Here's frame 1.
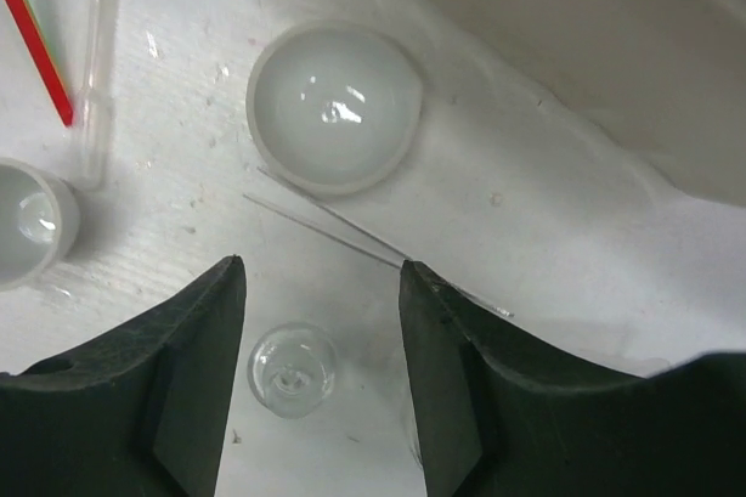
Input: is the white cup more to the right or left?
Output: left
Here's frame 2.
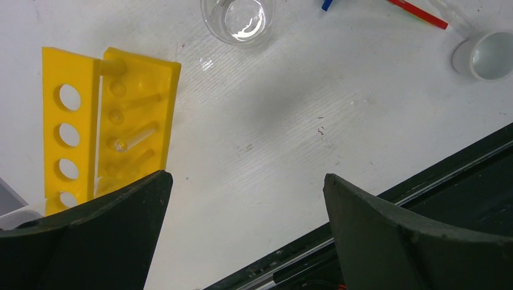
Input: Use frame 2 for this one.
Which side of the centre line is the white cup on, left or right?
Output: right
